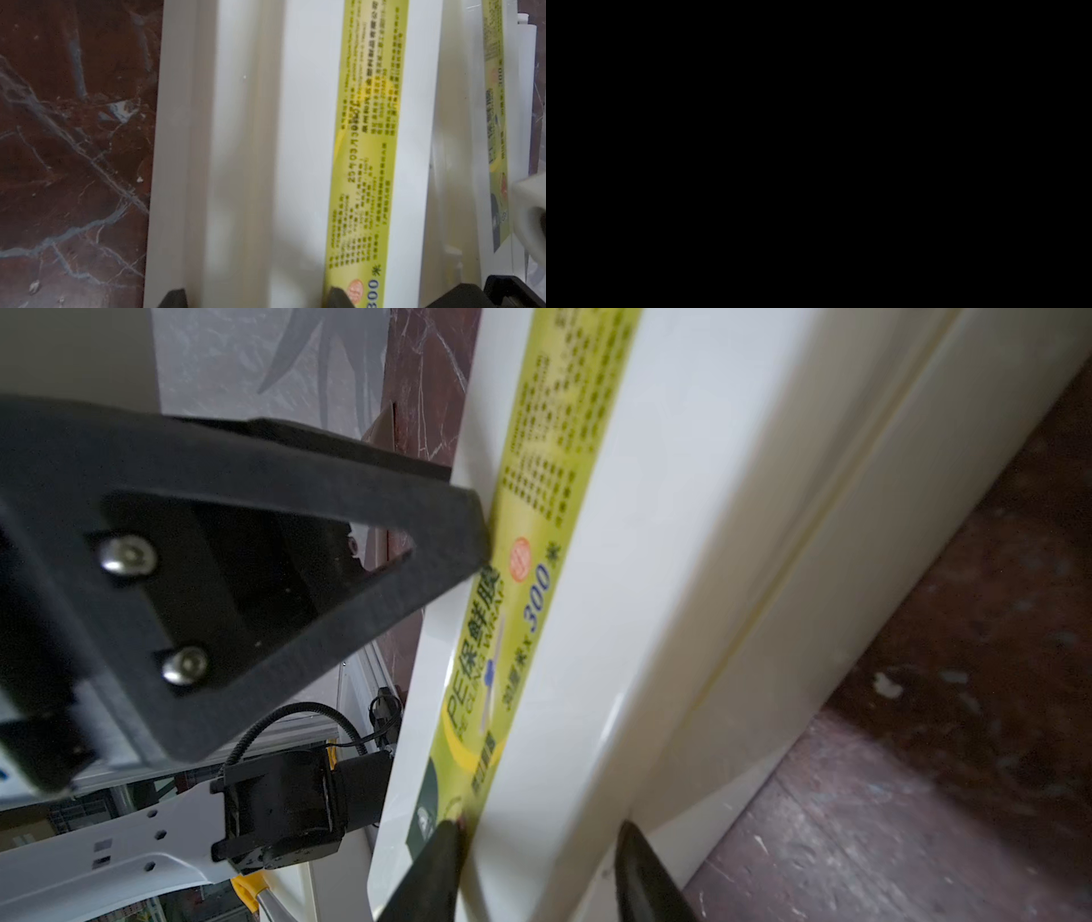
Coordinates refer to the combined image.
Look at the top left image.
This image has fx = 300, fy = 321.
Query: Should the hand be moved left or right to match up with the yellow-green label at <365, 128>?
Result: To grasp the yellow-green label at <365, 128>, the jaws have to slide right.
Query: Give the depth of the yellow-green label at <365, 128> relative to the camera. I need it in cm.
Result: The yellow-green label at <365, 128> appears at a camera distance of 9.6 centimetres.
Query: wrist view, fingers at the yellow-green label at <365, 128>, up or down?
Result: Going by the hand-eye camera, the hand must shift toward the yellow-green label at <365, 128> up.
